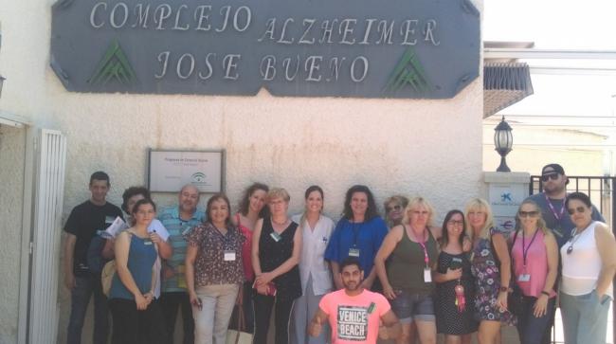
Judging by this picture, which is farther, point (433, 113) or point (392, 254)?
point (433, 113)

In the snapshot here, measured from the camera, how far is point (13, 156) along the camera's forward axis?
6.28 m

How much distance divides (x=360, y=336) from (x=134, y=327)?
5.98 feet

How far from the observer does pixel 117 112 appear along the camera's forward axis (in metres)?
6.75

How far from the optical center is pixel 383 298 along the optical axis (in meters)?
5.15

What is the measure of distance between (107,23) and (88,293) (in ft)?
8.76

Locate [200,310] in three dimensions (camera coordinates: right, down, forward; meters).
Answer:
(-0.91, 1.17, 5.66)

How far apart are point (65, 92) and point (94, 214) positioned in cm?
145

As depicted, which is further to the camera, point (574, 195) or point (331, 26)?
point (331, 26)

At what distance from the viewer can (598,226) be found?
5449 mm

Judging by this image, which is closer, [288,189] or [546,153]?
[288,189]

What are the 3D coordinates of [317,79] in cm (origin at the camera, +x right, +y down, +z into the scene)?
(9, -93, 673)

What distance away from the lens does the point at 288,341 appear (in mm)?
5934

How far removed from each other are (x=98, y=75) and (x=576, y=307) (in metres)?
4.93

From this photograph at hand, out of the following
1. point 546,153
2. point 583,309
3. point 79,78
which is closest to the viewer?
point 583,309

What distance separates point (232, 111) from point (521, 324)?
3374 millimetres

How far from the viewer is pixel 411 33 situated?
6.73m

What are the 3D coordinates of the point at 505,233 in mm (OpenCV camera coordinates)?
(1921, 599, 6516)

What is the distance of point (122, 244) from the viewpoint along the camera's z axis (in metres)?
5.27

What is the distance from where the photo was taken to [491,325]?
553 centimetres

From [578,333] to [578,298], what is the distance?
0.95 feet

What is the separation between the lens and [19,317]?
6.06 metres

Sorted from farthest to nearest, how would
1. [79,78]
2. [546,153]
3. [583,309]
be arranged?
[546,153] > [79,78] > [583,309]
